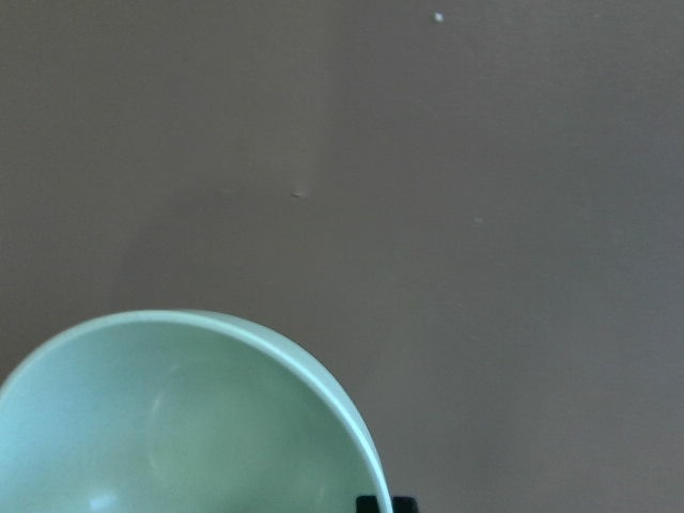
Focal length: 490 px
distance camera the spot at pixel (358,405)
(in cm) 22.3
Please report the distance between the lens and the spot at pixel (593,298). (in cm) 20.5
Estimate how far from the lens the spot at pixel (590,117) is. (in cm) 20.0
